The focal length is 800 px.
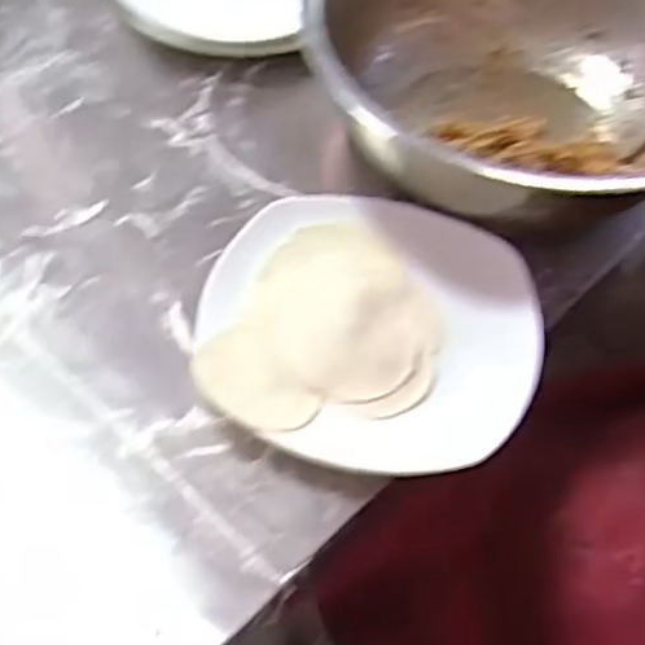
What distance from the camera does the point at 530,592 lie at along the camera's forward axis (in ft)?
1.700

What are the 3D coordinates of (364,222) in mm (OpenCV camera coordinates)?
(24, -57, 496)

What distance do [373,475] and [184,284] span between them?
0.163 metres

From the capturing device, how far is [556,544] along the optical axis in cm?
51.6

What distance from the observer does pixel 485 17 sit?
2.128 ft

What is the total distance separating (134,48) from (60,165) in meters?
0.124

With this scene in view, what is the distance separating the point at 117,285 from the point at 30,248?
0.205 feet

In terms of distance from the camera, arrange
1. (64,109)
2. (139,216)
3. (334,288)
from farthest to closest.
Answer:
(64,109), (139,216), (334,288)

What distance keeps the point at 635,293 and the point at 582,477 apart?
0.264m

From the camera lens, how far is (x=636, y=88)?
23.95 inches

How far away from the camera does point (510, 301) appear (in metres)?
0.476

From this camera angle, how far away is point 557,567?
1.675 ft

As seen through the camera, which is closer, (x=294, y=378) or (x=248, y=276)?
(x=294, y=378)

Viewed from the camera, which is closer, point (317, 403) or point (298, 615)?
point (317, 403)

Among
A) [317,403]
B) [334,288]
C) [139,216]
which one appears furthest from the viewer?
[139,216]

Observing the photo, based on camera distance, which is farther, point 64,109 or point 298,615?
point 298,615

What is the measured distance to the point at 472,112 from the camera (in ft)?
2.008

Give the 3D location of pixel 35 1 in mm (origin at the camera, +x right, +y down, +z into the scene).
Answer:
(-216, -236, 629)

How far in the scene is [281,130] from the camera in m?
0.583

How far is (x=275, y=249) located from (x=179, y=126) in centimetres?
14.7

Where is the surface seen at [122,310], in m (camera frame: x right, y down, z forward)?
(-0.117, -0.006, 0.464)

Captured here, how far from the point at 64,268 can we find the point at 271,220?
0.417ft

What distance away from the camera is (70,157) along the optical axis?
0.545 m
